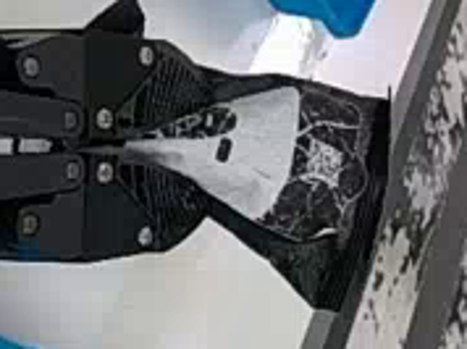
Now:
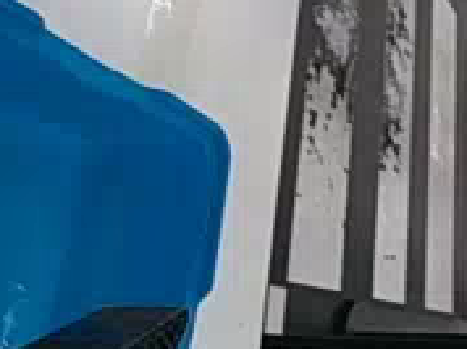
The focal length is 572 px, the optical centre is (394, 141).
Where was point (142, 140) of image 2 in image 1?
out of view
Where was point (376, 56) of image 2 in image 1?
[459, 224]
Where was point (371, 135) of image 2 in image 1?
[437, 308]
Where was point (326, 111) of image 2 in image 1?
[394, 275]
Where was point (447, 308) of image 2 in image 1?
out of view
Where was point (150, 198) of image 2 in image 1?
out of view
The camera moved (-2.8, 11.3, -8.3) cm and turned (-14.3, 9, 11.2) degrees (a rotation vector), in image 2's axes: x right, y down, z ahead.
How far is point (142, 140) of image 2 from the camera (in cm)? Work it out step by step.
Match in image 1: out of view, so can't triangulate
Depth by eye ≈ 40.3 cm
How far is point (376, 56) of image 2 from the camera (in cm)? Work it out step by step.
Match in image 1: (459, 224)
Lens distortion: small
Without the rotation = (459, 224) rotated by (14.3, -9, -11.2) degrees = (370, 76)
Disparity in y = 76 − 56 = 20 px
Pixels from centre = 76 − 141 = -65 px
Depth = (focal length × move down − pixels from centre × move ahead) ÷ disparity = (572 × 11.3 − (-65) × (-8.3)) ÷ 20 = (6463.6 − 539.5) ÷ 20 = 5924.1 ÷ 20 = 296.2 cm
